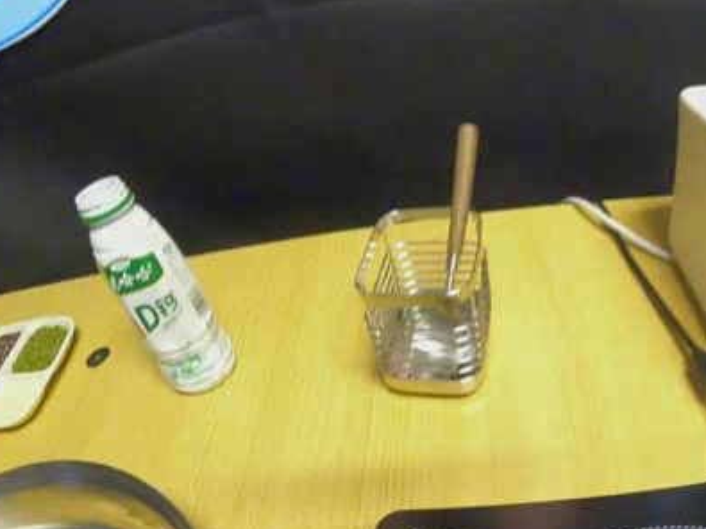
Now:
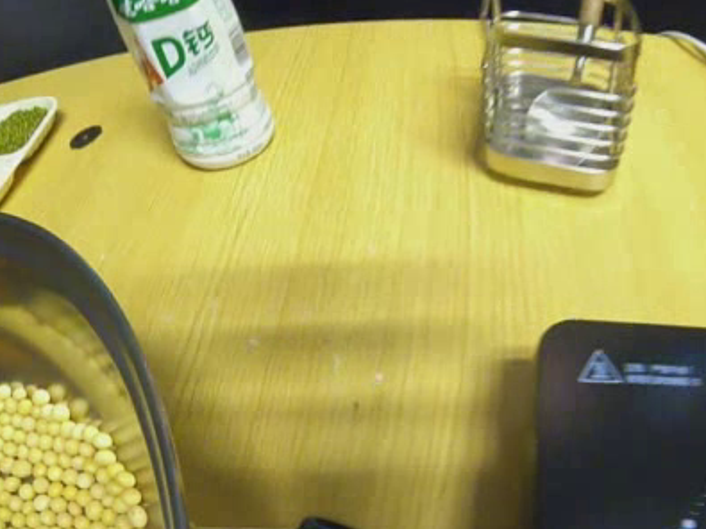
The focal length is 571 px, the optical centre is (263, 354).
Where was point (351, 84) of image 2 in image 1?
[294, 308]
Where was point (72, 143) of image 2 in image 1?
[87, 362]
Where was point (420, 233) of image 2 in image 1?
[334, 440]
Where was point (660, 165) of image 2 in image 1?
[530, 348]
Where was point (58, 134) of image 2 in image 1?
[76, 353]
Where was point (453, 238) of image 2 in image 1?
[356, 443]
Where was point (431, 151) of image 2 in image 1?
[347, 370]
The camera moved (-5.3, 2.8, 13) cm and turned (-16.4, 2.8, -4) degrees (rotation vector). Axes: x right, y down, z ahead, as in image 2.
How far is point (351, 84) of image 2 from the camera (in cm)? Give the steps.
Same point in image 1: (294, 308)
Lens distortion: too large to triangulate
Depth by eye ≈ 38.0 cm
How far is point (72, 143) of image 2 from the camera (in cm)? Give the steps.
Same point in image 1: (87, 362)
Lens distortion: too large to triangulate
Depth by eye ≈ 44.7 cm
